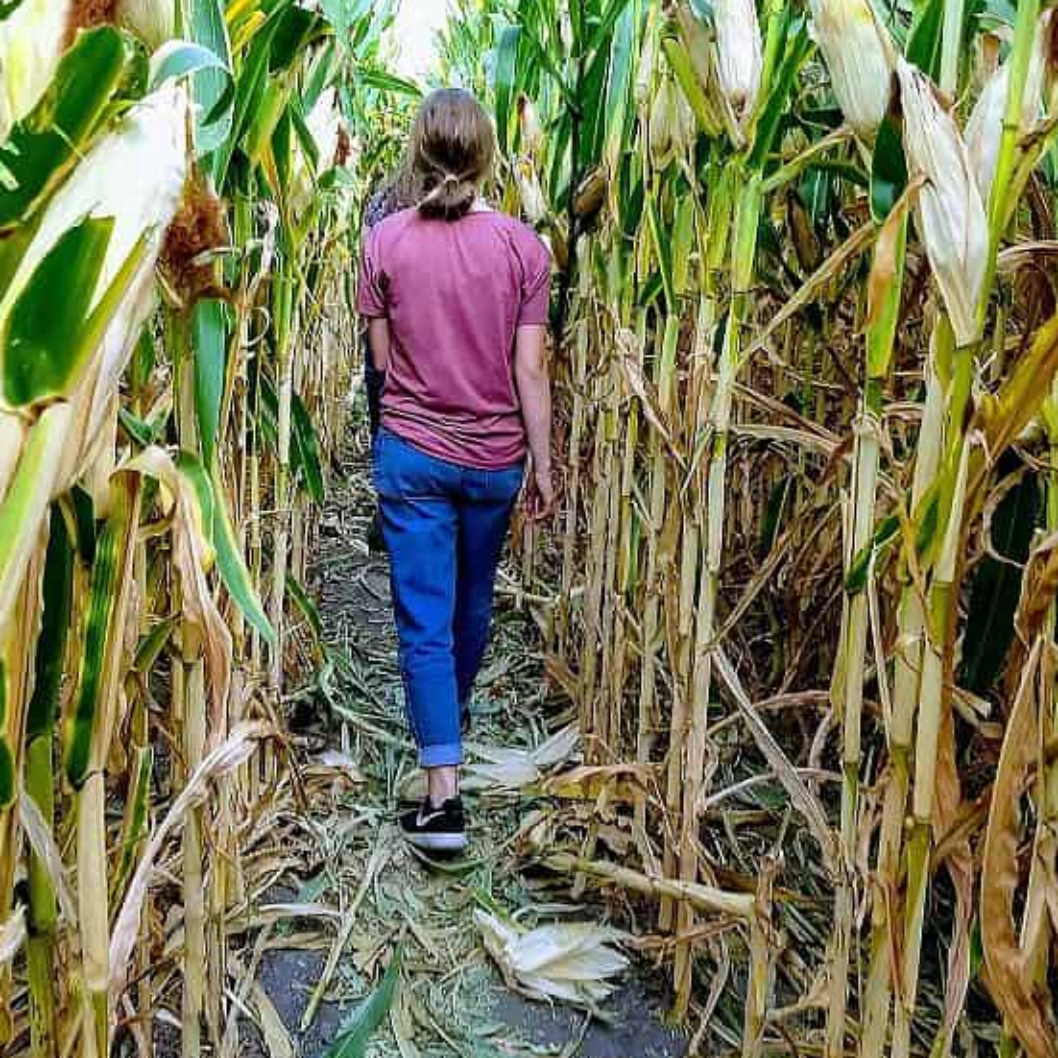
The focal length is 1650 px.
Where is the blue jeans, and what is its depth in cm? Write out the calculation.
Position in the image: (440, 578)
Endpoints: (440, 459), (440, 767)
Span in the image = 767 − 459 = 308 px
True span ≈ 63.9 cm
Depth = focal length × true span ÷ span in the image = 1650 × 63.9 ÷ 308 = 342.3 cm
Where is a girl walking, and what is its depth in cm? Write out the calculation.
Position in the image: (452, 425)
Endpoints: (440, 851), (463, 91)
Span in the image = √((463 − 440)² + (851 − 91)²) = 760 px
True span ≈ 156.0 cm
Depth = focal length × true span ÷ span in the image = 1650 × 156.0 ÷ 760 = 338.7 cm
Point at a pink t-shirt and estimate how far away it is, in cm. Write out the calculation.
Position in the image: (456, 329)
Endpoints: (448, 219), (463, 463)
Span in the image = √((463 − 448)² + (463 − 219)²) = 244 px
True span ≈ 49.6 cm
Depth = focal length × true span ÷ span in the image = 1650 × 49.6 ÷ 244 = 335.4 cm
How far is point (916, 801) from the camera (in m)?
1.89
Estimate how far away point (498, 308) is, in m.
3.32
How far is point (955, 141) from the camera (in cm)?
180.9
